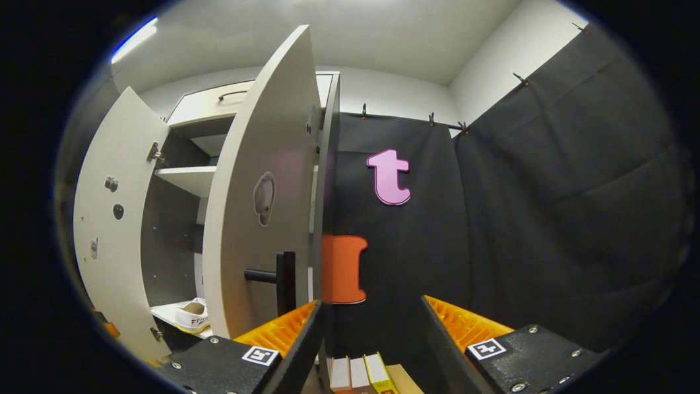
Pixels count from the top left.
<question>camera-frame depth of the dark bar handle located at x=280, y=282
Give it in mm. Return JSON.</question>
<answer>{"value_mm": 115}</answer>
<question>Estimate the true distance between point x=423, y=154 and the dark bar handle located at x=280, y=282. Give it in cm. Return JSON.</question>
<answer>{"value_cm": 95.5}</answer>
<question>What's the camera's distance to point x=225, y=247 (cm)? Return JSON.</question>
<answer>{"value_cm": 10.3}</answer>
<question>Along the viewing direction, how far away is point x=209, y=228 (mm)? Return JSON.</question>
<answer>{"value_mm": 101}</answer>
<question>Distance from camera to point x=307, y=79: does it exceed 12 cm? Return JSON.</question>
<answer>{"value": true}</answer>
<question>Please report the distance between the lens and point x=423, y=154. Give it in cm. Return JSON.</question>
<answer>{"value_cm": 93.6}</answer>
